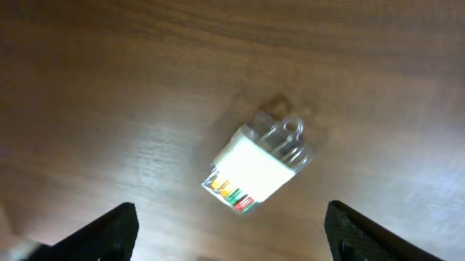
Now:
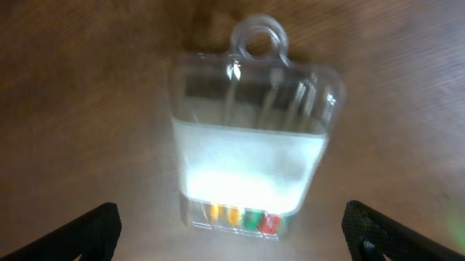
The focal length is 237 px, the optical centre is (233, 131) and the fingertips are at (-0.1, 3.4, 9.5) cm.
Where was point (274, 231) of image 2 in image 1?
[241, 209]
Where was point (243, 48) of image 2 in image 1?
[285, 124]
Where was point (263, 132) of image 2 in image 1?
[271, 156]
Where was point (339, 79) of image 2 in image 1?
[311, 155]
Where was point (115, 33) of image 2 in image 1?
[235, 83]
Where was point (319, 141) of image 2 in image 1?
[292, 173]
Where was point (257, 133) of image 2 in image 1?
[269, 155]
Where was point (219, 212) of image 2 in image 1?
[222, 184]
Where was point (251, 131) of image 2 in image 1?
[267, 153]
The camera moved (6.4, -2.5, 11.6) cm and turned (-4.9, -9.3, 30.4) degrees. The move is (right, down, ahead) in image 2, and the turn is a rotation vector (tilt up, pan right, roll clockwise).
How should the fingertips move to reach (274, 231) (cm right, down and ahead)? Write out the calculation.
Match in image 1: (241, 209)
Lens distortion: small
Without the rotation = (241, 209) rotated by (4.9, 9.3, -30.4) degrees = (312, 165)
Parallax in y = 165 - 231 = -66 px
Pixels from centre = 165 - 131 = 34 px
Depth = (focal length × move down - pixels from centre × move ahead) / parallax = (237 × (-2.5) - 34 × 11.6) / (-66) = (-592.5 - 394.4) / (-66) = -986.9 / (-66) = 15.0 cm
Right of the camera = (x - centre x) × depth / focal length = (274 - 233) × 15.0 / 237 = 2.6 cm
Down from the camera = (y - centre y) × depth / focal length = (231 - 131) × 15.0 / 237 = 6.3 cm
From the fingertips = (right, down, depth) - fingertips = (2.6, 6.3, 15.0) - (-0.1, 3.4, 9.5) = (2.7, 2.9, 5.5) cm
Between the fingers? no
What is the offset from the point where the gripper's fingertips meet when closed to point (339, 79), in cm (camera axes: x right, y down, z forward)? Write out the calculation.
Match in image 1: (311, 155)
Lens distortion: small, but the point shifts too little to triangulate reliably
Estimated depth ≈ 11.0 cm
Right of the camera = (x - centre x) × depth / focal length = (339 - 233) × 11.0 / 237 = 4.9 cm
Down from the camera = (y - centre y) × depth / focal length = (79 - 131) × 11.0 / 237 = -2.4 cm
From the fingertips = (right, down, depth) - fingertips = (4.9, -2.4, 11.0) - (-0.1, 3.4, 9.5) = (5.0, -5.8, 1.5) cm
Between the fingers? no
